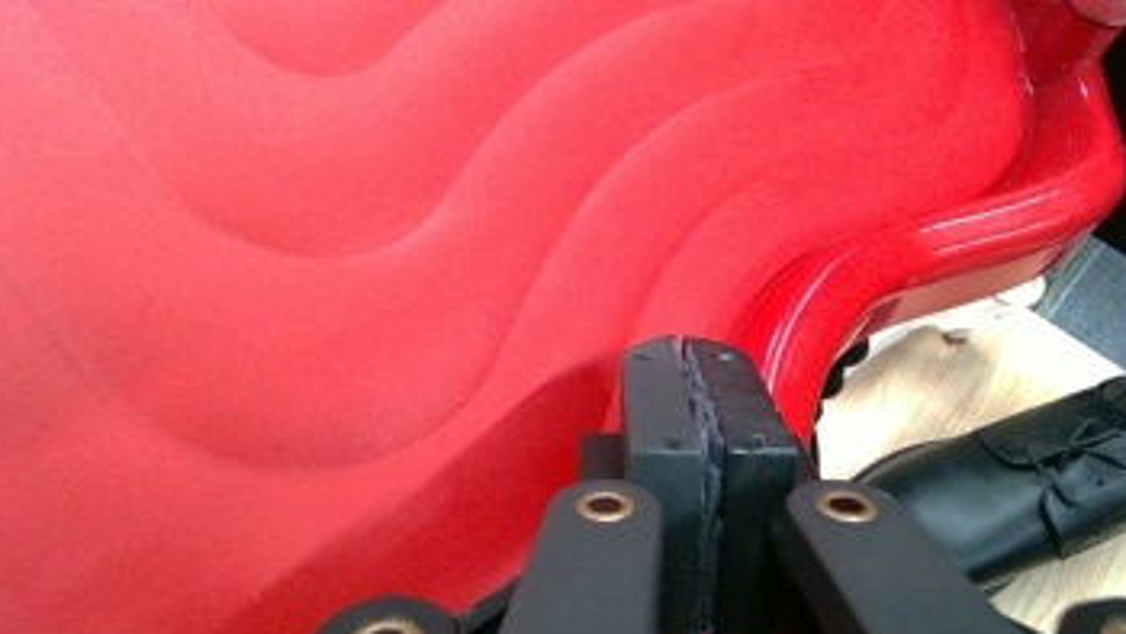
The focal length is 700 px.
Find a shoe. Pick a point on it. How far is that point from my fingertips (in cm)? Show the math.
Where the fingertips would meet: at (674, 398), depth ≈ 11.2 cm
Shoe: at (1034, 487), depth ≈ 39.3 cm
Ahead = object depth - fingertip depth = 39.3 - 11.2 = 28.1 cm
Right of the fingertips ≈ 22.9 cm
Down from the fingertips ≈ 5.5 cm
Total distance = √(ahead² + right² + down²) = √(28.1² + 22.9² + 5.5²) = 36.7 cm
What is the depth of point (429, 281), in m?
0.12
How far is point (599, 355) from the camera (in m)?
0.13
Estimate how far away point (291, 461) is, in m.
0.11
